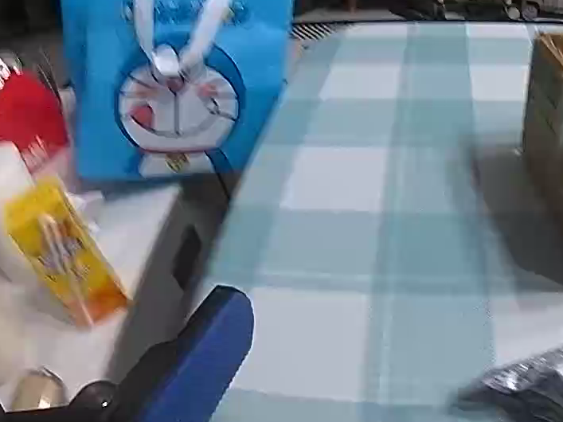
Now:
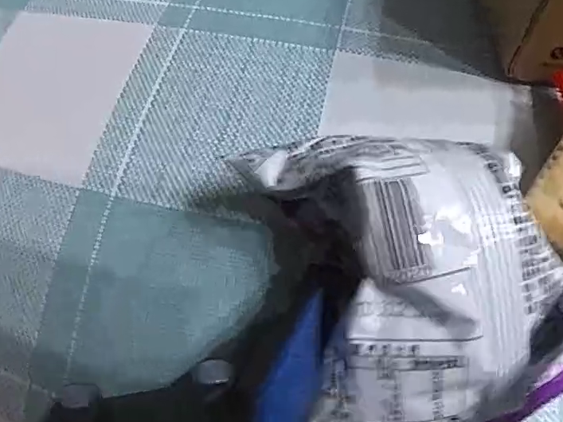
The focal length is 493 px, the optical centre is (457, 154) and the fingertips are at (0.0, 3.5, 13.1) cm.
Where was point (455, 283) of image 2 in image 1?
out of view
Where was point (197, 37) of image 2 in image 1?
[401, 300]
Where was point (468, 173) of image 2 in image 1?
out of view
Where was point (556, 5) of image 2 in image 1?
out of view
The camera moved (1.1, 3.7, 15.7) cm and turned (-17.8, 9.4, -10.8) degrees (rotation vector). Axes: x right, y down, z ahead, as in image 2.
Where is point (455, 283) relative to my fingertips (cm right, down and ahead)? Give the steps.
Match in image 1: out of view, so can't triangulate
Depth by eye ≈ 10.7 cm
Right of the camera = (x - centre x) · depth / focal length = (455 - 457) · 10.7 / 493 = 0.0 cm
Down from the camera = (y - centre y) · depth / focal length = (283 - 154) · 10.7 / 493 = 2.8 cm
Offset = (right, down, depth) - fingertips = (0.0, 2.8, 10.7) - (0.0, 3.5, 13.1) = (0.0, -0.7, -2.4) cm
Between the fingers? maybe
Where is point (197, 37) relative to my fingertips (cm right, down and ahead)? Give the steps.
Match in image 1: (401, 300)
Lens distortion: too large to triangulate
Depth by eye ≈ 20.3 cm
Right of the camera ≈ -12.2 cm
Down from the camera ≈ -5.5 cm
Offset = (right, down, depth) - fingertips = (-12.2, -5.5, 20.3) - (0.0, 3.5, 13.1) = (-12.2, -9.0, 7.2) cm
Between the fingers? no
